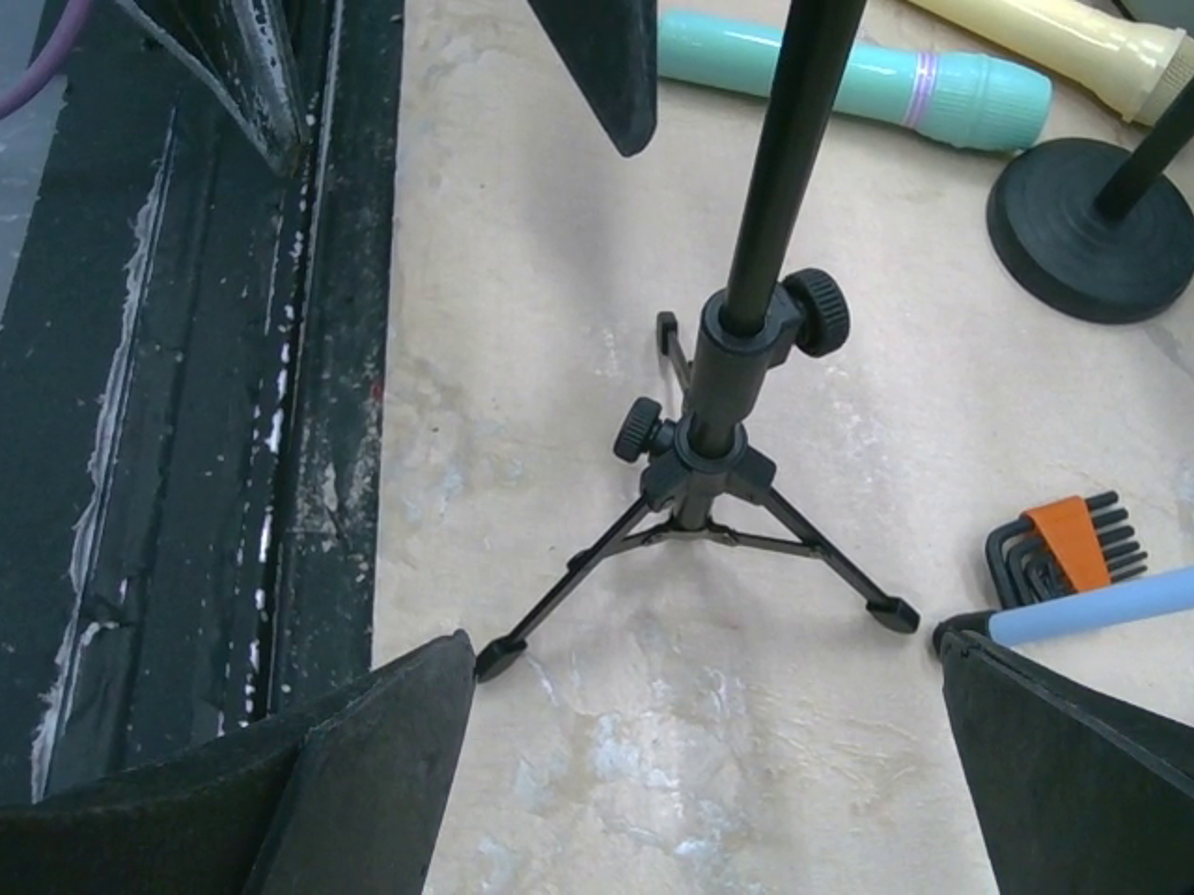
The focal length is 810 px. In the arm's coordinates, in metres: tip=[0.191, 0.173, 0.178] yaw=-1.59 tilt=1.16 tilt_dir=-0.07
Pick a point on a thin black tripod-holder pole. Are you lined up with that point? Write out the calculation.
Thin black tripod-holder pole: at (767, 316)
Spot straight below the gripper: (655, 742)
Offset right in the image ≈ 0.014 m
Offset up in the image ≈ 0.078 m
Image right, in the arm's axes = (cos(yaw), sin(yaw)) = (cos(-1.59), sin(-1.59)) = (-0.019, -1.000)
Image up, in the arm's axes = (-sin(yaw), cos(yaw)) = (1.000, -0.019)
Move = offset right * image right + offset up * image up = 0.014 * (-0.019, -1.000) + 0.078 * (1.000, -0.019) = (0.078, -0.015) m
Target = tip + move = (0.191, 0.173) + (0.078, -0.015) = (0.269, 0.158) m
Length of the move = sqrt(0.078^2 + (-0.015)^2) = 0.079 m
Lined up (within 0.02 m)? 0.079 >= 0.02, so no
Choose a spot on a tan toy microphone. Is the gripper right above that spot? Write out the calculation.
Tan toy microphone: at (1131, 60)
Spot straight below the gripper: (655, 742)
Offset right in the image ≈ 0.243 m
Offset up in the image ≈ 0.341 m
Image right, in the arm's axes = (cos(yaw), sin(yaw)) = (cos(-1.59), sin(-1.59)) = (-0.019, -1.000)
Image up, in the arm's axes = (-sin(yaw), cos(yaw)) = (1.000, -0.019)
Move = offset right * image right + offset up * image up = 0.243 * (-0.019, -1.000) + 0.341 * (1.000, -0.019) = (0.336, -0.249) m
Target = tip + move = (0.191, 0.173) + (0.336, -0.249) = (0.527, -0.076) m
Length of the move = sqrt(0.336^2 + (-0.249)^2) = 0.418 m
Lined up (within 0.02 m)? 0.418 >= 0.02, so no
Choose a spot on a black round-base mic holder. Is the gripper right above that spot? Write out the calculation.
Black round-base mic holder: at (1092, 228)
Spot straight below the gripper: (655, 742)
Offset right in the image ≈ 0.208 m
Offset up in the image ≈ 0.240 m
Image right, in the arm's axes = (cos(yaw), sin(yaw)) = (cos(-1.59), sin(-1.59)) = (-0.019, -1.000)
Image up, in the arm's axes = (-sin(yaw), cos(yaw)) = (1.000, -0.019)
Move = offset right * image right + offset up * image up = 0.208 * (-0.019, -1.000) + 0.240 * (1.000, -0.019) = (0.236, -0.213) m
Target = tip + move = (0.191, 0.173) + (0.236, -0.213) = (0.427, -0.040) m
Length of the move = sqrt(0.236^2 + (-0.213)^2) = 0.318 m
Lined up (within 0.02 m)? 0.318 >= 0.02, so no
